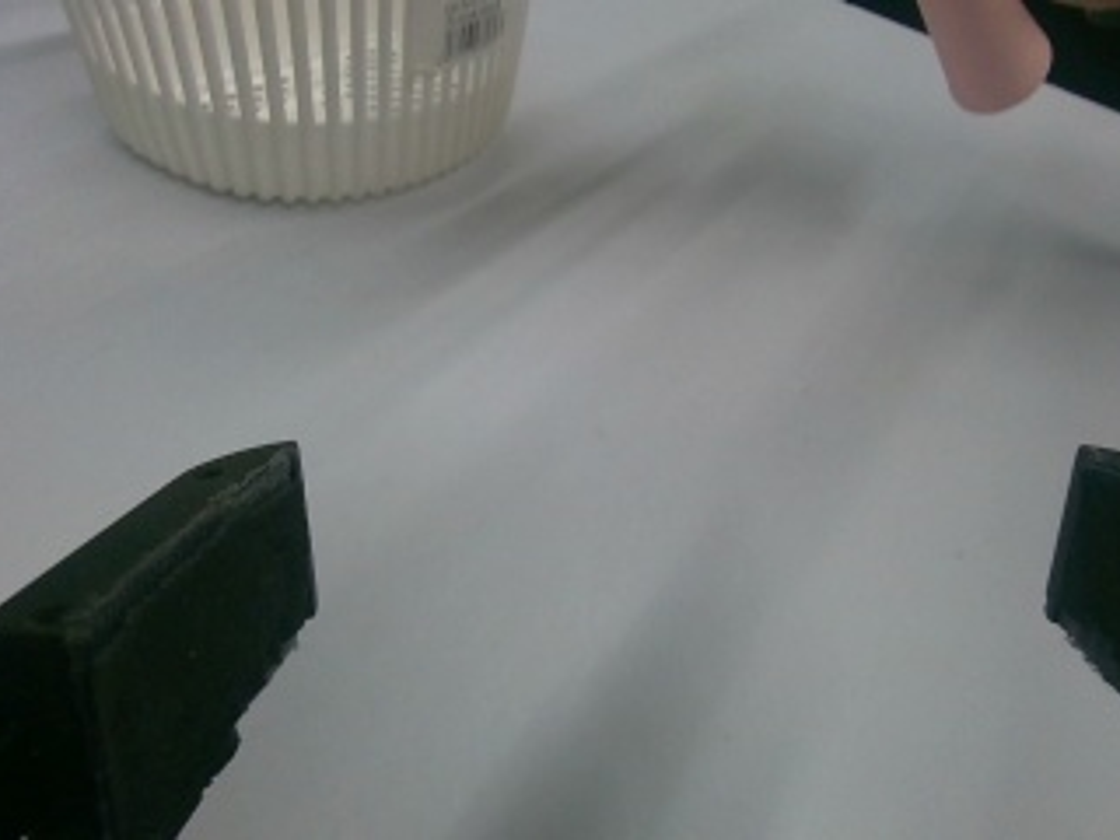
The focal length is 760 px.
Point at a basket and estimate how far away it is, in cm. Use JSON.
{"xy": [295, 99], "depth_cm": 21.9}
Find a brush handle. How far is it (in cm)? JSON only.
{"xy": [985, 33], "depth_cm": 22.5}
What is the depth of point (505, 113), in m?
0.301
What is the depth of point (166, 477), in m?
0.176
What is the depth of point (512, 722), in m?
0.156
